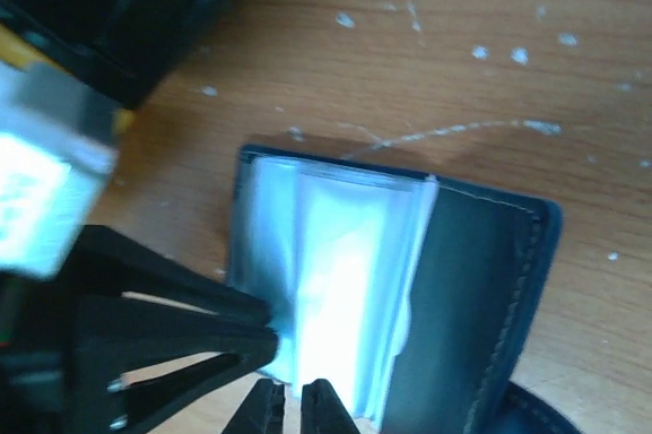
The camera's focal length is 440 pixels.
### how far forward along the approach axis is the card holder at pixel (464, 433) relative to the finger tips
around 3.0cm

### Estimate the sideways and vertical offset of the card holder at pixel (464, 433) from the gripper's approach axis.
right by 5.6cm, then down by 4.8cm

